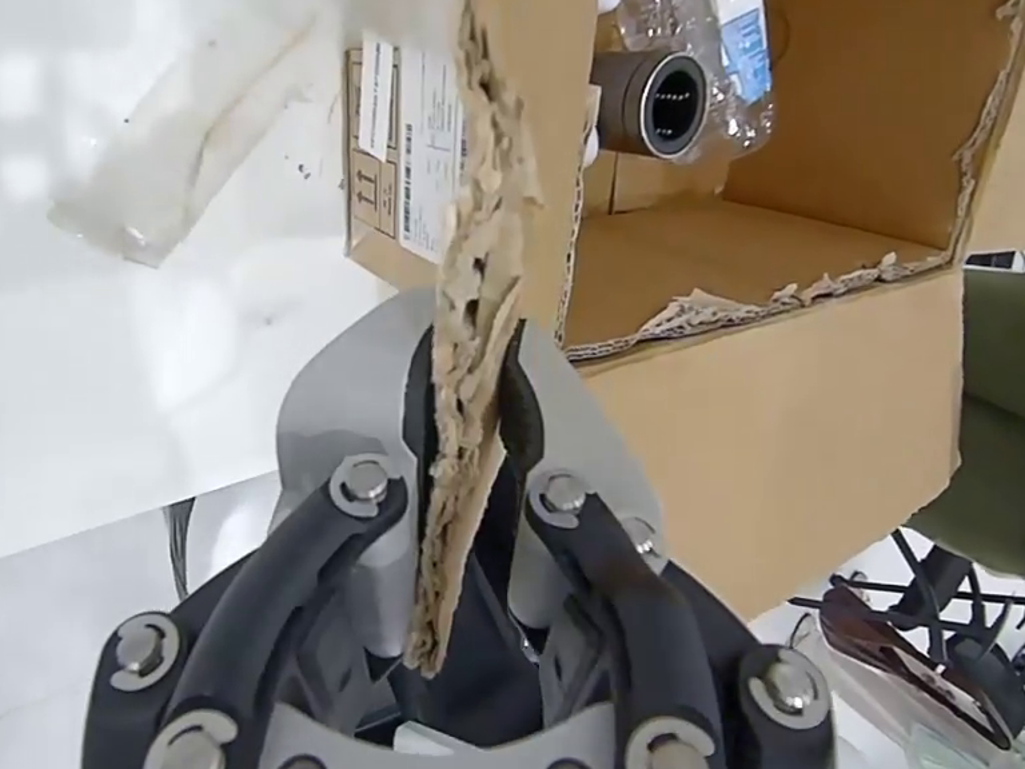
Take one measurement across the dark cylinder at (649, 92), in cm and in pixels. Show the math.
Actual size ≈ 4.9 cm
Endpoints: (649, 50), (649, 155)
Size in the image = 155 − 50 = 105 px
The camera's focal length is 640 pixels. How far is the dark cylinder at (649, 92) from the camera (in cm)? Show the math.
Depth = focal length × actual size / size in the image = 640 × 4.9 / 105 = 29.9 cm
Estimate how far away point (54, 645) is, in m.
1.010
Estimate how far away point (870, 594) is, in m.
2.350
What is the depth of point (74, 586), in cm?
100.1
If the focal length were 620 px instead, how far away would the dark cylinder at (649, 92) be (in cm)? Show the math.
Depth = focal length × actual size / size in the image = 620 × 4.9 / 105 = 28.9 cm
